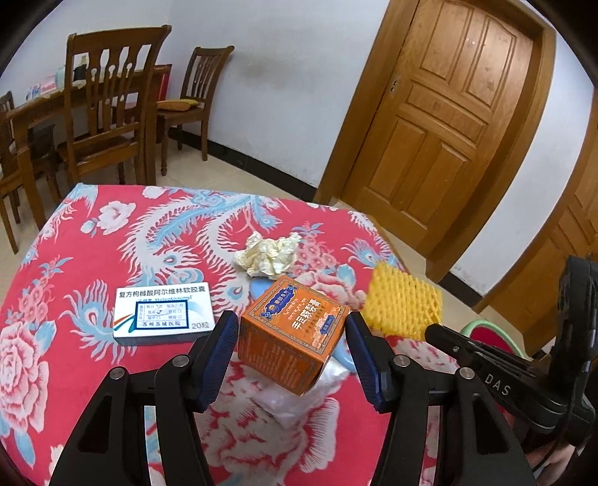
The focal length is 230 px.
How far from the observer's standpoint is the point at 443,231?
131.0cm

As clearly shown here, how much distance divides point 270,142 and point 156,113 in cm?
77.3

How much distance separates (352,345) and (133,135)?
1140 mm

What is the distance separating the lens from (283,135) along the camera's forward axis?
1.34 meters

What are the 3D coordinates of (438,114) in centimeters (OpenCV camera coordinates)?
(86.9, -84.8, 98.9)

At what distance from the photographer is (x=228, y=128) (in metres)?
1.48

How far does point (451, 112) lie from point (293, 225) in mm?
1375

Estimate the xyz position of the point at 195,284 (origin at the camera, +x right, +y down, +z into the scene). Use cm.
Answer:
(-8.8, 2.6, 19.3)

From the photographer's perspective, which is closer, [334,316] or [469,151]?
[334,316]

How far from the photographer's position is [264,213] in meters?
0.34

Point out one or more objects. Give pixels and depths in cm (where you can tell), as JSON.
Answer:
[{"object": "orange box", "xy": [295, 333], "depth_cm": 10.6}, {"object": "desk", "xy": [75, 262]}, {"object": "white medicine box", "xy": [165, 314], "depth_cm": 16.3}]

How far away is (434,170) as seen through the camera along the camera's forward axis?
3.861 feet

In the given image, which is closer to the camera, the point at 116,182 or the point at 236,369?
the point at 236,369

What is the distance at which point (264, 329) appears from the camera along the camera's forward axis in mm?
105

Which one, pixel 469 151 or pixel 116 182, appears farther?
pixel 116 182

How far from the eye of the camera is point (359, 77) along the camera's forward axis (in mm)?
925

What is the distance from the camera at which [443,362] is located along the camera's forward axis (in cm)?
22.1

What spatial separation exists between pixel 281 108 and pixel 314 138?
300mm
